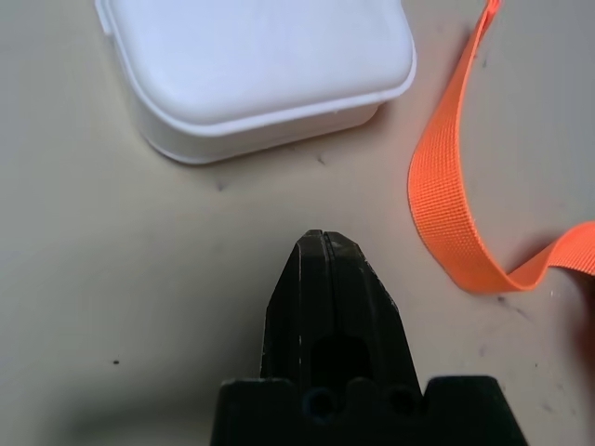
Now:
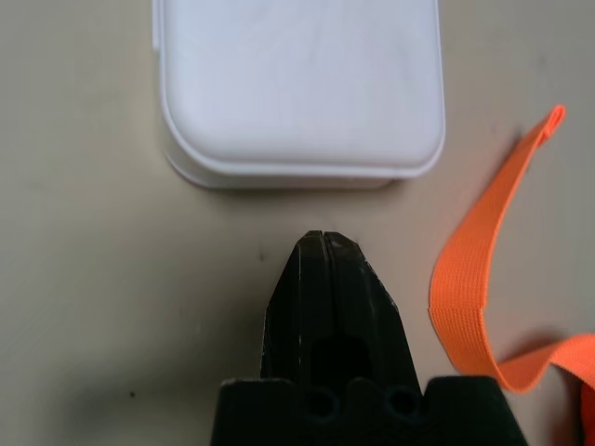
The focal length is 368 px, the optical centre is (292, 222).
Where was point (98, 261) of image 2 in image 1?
[43, 225]
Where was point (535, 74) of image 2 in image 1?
out of view
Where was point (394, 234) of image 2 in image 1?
[357, 153]
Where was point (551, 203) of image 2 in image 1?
[515, 100]
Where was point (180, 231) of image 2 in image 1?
[127, 182]
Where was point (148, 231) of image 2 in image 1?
[92, 187]
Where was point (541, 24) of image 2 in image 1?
out of view
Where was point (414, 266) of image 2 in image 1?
[385, 182]
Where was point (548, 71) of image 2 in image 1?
out of view
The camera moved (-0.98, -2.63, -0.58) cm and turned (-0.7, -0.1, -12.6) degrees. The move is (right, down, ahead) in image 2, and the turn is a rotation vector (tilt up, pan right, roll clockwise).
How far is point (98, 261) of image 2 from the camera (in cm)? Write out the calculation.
In image 1: (43, 225)
Lens distortion: small
Without the rotation = (43, 225) rotated by (0.7, 0.1, 12.6) degrees = (50, 166)
Disparity in y = 166 − 261 = -95 px
Pixels from centre = 166 − 222 = -56 px
Depth = (focal length × move down − pixels from centre × move ahead) ÷ disparity = (368 × (-2.63) − (-56) × (-0.58)) ÷ (-95) = (-967.84 − 32.48) ÷ (-95) = -1000.32 ÷ (-95) = 10.5 cm
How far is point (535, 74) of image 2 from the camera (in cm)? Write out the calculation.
In image 1: out of view, so can't triangulate
Depth by eye ≈ 17.8 cm
